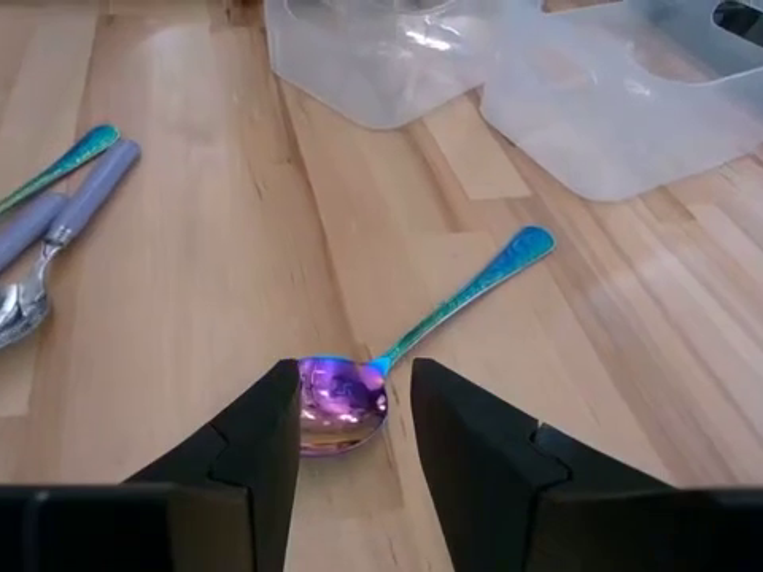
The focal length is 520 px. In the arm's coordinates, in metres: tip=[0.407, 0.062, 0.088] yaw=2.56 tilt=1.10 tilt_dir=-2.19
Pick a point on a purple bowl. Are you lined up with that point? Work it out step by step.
Purple bowl: pixel (342, 404)
Spot straight below the gripper: (324, 538)
Gap right in the picture ≈ 0.004 m
Gap up in the picture ≈ 0.039 m
Picture right, in the arm's axes = (cos(yaw), sin(yaw)) = (cos(2.56), sin(2.56)) = (-0.836, 0.549)
Picture up, in the arm's axes = (-sin(yaw), cos(yaw)) = (-0.549, -0.836)
Move = gap right · picture right + gap up · picture up = 0.004 · (-0.836, 0.549) + 0.039 · (-0.549, -0.836) = (-0.025, -0.030) m
Goal = tip + move = (0.407, 0.062) + (-0.025, -0.030) = (0.382, 0.032) m
Distance to move = √((-0.025)² + (-0.030)²) = 0.039 m
Lined up (within 0.02 m)? 0.039 ≥ 0.02, so no
